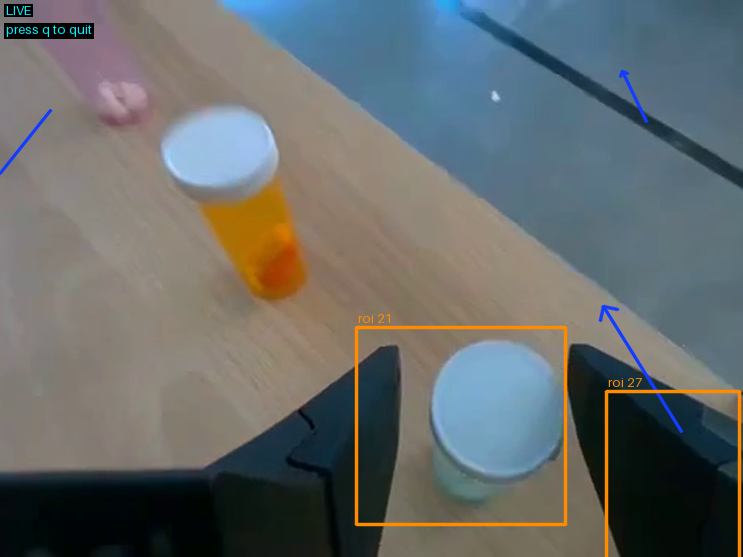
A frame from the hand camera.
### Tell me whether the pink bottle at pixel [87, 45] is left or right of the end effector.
left

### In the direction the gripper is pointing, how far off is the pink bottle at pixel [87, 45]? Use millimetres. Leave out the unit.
158

